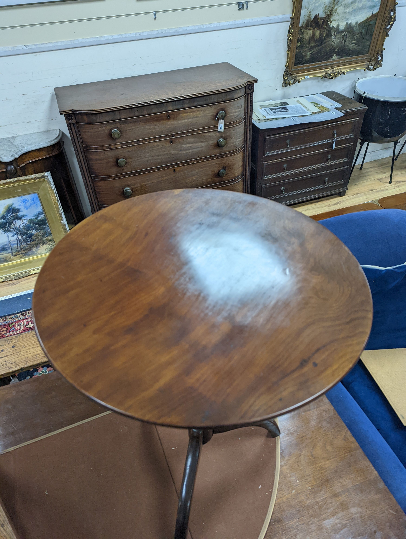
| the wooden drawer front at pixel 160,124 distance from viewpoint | 2.3m |
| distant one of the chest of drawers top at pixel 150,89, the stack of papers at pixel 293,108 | The stack of papers |
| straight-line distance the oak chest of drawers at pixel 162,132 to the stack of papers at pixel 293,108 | 1.0m |
